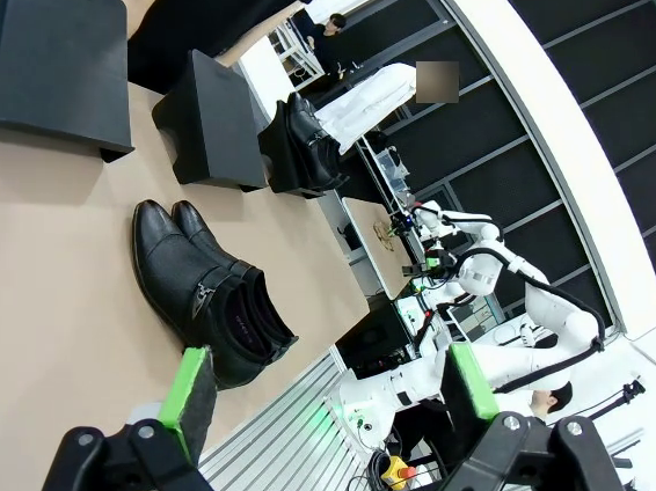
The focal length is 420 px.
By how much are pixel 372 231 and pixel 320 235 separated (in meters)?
1.24

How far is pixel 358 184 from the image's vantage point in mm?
4845

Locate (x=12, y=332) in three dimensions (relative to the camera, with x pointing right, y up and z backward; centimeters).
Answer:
(-28.8, -8.1, -30.2)

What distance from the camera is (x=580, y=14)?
11.856 feet

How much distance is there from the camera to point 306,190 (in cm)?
109.3

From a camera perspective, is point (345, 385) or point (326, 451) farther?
point (345, 385)

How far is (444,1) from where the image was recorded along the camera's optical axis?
4.37 meters

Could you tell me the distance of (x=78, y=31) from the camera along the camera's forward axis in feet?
1.35

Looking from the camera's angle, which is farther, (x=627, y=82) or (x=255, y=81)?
(x=627, y=82)

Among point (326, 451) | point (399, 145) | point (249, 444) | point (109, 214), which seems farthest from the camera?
point (399, 145)

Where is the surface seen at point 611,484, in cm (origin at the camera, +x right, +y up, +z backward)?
(6.7, -5.7, -7.2)

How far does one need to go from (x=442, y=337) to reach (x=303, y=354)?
6.994 feet

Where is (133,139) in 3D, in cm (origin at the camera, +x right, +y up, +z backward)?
(-31.0, 16.8, -60.8)

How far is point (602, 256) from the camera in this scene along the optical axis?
393.4cm

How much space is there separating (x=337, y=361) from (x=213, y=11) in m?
1.01

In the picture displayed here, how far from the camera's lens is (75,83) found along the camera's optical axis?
406mm

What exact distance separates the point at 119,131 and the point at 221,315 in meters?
0.26

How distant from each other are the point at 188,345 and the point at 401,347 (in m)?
1.73

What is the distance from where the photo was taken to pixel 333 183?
1104mm

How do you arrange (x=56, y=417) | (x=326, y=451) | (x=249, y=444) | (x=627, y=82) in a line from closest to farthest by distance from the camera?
1. (x=56, y=417)
2. (x=249, y=444)
3. (x=326, y=451)
4. (x=627, y=82)

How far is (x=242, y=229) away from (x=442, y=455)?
86.32 inches

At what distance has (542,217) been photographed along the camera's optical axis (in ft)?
14.68

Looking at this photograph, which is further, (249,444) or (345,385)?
(345,385)
